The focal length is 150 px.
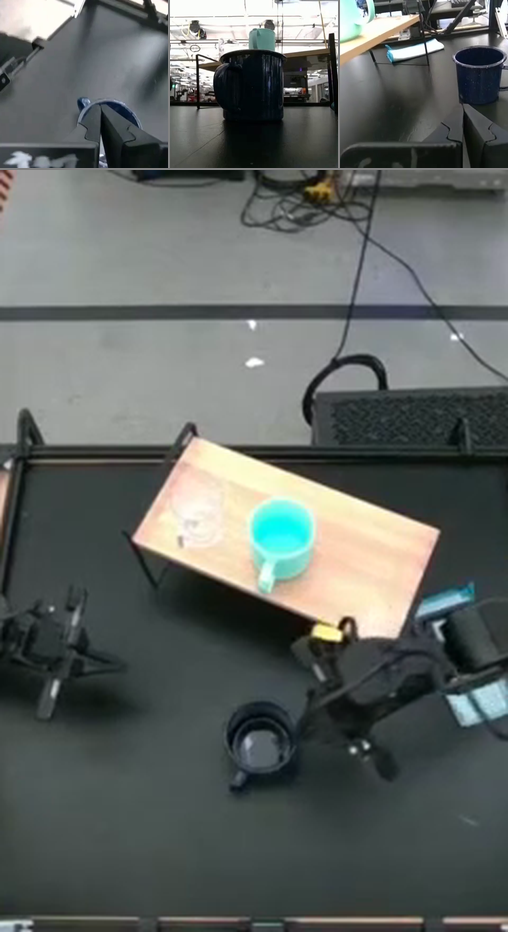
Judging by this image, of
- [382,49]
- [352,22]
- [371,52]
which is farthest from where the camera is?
[382,49]

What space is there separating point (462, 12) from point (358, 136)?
62.5 cm

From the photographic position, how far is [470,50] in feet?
1.013

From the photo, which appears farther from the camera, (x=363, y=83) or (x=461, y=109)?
(x=363, y=83)

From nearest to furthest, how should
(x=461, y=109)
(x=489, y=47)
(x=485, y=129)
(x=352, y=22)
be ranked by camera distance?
(x=485, y=129), (x=461, y=109), (x=352, y=22), (x=489, y=47)

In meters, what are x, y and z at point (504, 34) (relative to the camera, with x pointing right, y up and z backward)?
(0.333, 0.207, -0.582)

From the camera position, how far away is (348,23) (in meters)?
0.248

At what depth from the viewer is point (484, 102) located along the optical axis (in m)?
0.276

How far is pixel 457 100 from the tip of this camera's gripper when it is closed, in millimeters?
204

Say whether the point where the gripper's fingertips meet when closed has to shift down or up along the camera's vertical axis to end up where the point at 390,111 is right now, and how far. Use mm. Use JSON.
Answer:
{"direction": "down", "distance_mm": 35}

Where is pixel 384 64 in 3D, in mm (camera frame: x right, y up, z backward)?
(-129, 66, -530)

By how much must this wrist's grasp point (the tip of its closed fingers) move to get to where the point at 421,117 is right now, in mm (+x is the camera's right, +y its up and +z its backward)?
(-33, -42, -180)

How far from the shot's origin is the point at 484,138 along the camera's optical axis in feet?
0.187

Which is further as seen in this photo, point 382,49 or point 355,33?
point 382,49

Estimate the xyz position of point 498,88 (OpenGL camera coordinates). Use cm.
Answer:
(14.4, -0.9, -27.4)

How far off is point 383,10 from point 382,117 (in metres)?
0.974

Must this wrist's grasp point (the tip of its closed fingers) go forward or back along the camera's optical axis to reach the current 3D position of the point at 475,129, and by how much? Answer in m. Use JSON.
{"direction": "back", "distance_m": 0.039}

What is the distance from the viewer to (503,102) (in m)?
0.274

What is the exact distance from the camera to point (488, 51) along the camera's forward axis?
29.8 centimetres

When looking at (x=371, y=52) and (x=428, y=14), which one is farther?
(x=428, y=14)

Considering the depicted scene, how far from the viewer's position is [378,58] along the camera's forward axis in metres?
0.572

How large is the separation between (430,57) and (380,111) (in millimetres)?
262

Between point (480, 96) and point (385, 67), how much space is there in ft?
1.098

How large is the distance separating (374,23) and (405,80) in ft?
0.489

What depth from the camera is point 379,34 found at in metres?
0.281

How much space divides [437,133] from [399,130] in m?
0.218

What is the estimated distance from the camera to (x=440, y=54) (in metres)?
0.524
